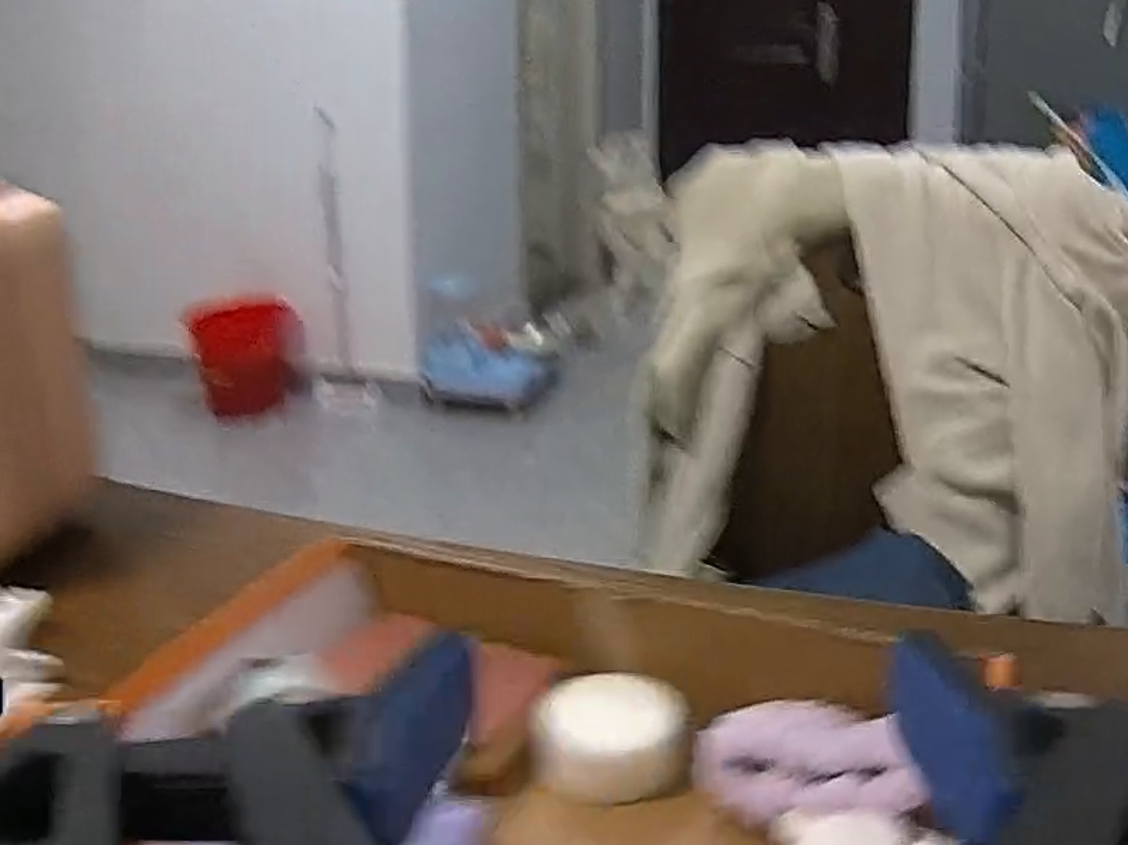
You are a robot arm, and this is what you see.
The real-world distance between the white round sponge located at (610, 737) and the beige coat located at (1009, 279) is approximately 0.713 metres.
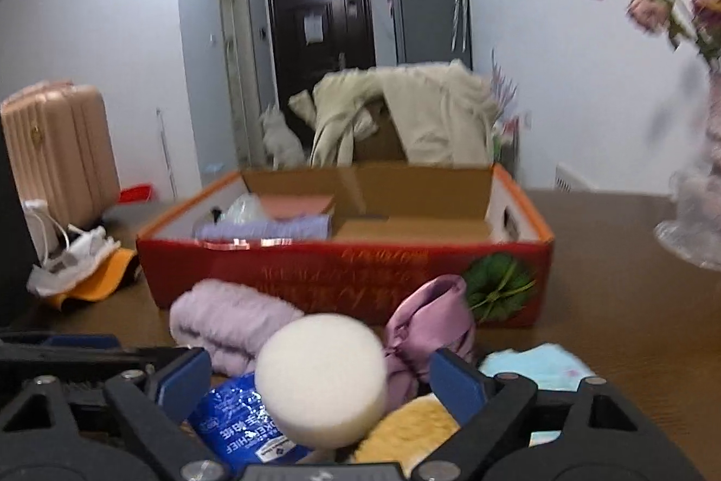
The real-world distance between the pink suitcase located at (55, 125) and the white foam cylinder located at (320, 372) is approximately 0.537 metres.
